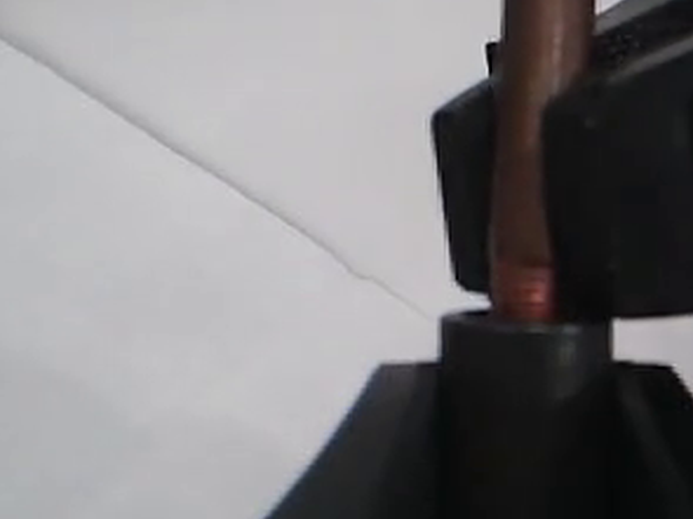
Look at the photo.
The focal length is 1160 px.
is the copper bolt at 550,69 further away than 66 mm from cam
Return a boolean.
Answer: true
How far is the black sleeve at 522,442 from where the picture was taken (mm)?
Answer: 105 mm
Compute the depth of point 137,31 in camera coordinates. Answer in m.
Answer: 0.740 m
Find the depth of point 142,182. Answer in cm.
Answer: 72.3 cm
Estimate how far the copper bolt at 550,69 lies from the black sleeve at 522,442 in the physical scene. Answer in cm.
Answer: 3.7 cm
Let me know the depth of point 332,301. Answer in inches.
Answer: 28.0 in
